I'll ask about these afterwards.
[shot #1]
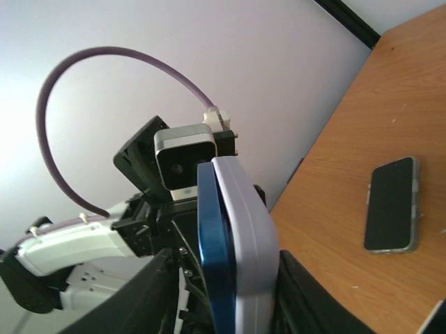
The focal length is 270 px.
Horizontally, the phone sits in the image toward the right.
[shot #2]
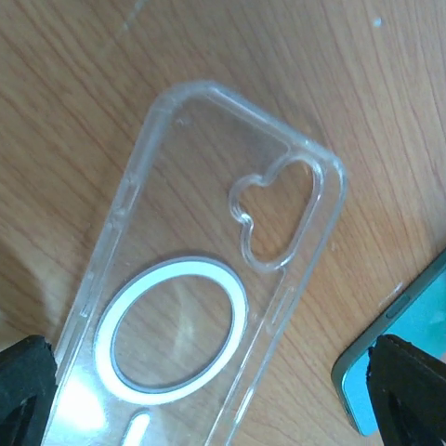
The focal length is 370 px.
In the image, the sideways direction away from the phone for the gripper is left.
